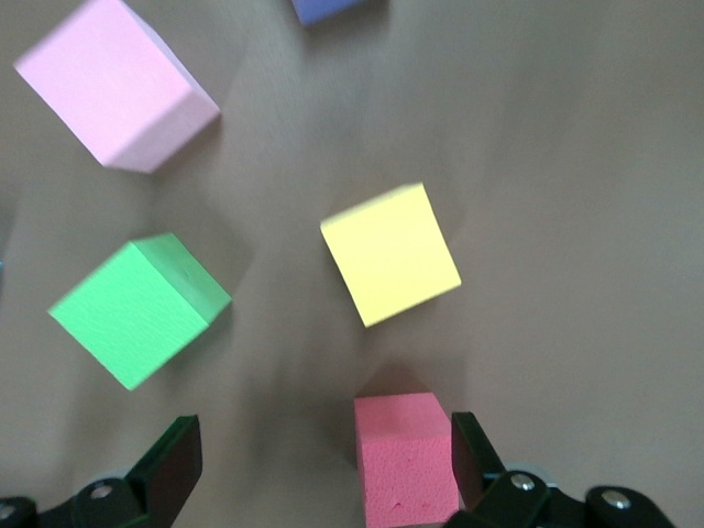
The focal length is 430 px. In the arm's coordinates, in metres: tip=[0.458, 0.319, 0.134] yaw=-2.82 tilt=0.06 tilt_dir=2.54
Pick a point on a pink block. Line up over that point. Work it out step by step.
Pink block: at (103, 70)
Going straight down, the gripper lands at: (329, 318)
Error right in the picture ≈ -0.108 m
Error up in the picture ≈ 0.149 m
Picture right, in the arm's axes = (cos(yaw), sin(yaw)) = (cos(-2.82), sin(-2.82)) = (-0.949, -0.316)
Picture up, in the arm's axes = (-sin(yaw), cos(yaw)) = (0.316, -0.949)
Move = error right × picture right + error up × picture up = -0.108 × (-0.949, -0.316) + 0.149 × (0.316, -0.949) = (0.150, -0.107) m
New position = tip + move = (0.458, 0.319) + (0.150, -0.107) = (0.608, 0.212) m
Length of the move = √(0.150² + (-0.107)²) = 0.184 m
Already lined up (within 0.02 m)? 0.184 ≥ 0.02, so no
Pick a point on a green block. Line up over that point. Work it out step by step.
Green block: at (150, 299)
Going straight down, the gripper lands at: (329, 318)
Error right in the picture ≈ -0.095 m
Error up in the picture ≈ 0.033 m
Picture right, in the arm's axes = (cos(yaw), sin(yaw)) = (cos(-2.82), sin(-2.82)) = (-0.949, -0.316)
Picture up, in the arm's axes = (-sin(yaw), cos(yaw)) = (0.316, -0.949)
Move = error right × picture right + error up × picture up = -0.095 × (-0.949, -0.316) + 0.033 × (0.316, -0.949) = (0.101, -0.001) m
New position = tip + move = (0.458, 0.319) + (0.101, -0.001) = (0.559, 0.318) m
Length of the move = √(0.101² + (-0.001)²) = 0.101 m
Already lined up (within 0.02 m)? 0.101 ≥ 0.02, so no
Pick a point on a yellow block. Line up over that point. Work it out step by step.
Yellow block: at (387, 246)
Going straight down, the gripper lands at: (329, 318)
Error right in the picture ≈ 0.034 m
Error up in the picture ≈ 0.057 m
Picture right, in the arm's axes = (cos(yaw), sin(yaw)) = (cos(-2.82), sin(-2.82)) = (-0.949, -0.316)
Picture up, in the arm's axes = (-sin(yaw), cos(yaw)) = (0.316, -0.949)
Move = error right × picture right + error up × picture up = 0.034 × (-0.949, -0.316) + 0.057 × (0.316, -0.949) = (-0.014, -0.065) m
New position = tip + move = (0.458, 0.319) + (-0.014, -0.065) = (0.444, 0.254) m
Length of the move = √((-0.014)² + (-0.065)²) = 0.066 m
Already lined up (within 0.02 m)? 0.066 ≥ 0.02, so no
